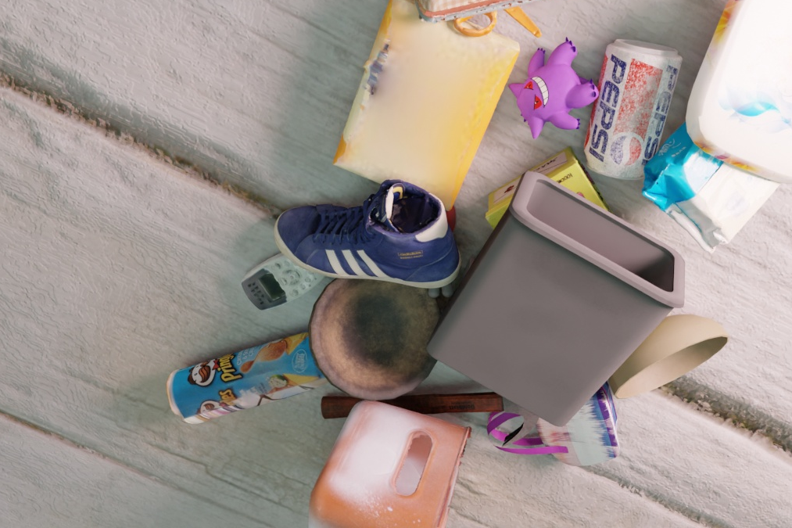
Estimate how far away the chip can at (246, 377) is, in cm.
94.4
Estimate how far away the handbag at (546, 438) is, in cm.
95.2
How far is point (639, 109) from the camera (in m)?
0.730
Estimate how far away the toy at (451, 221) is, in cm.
86.2
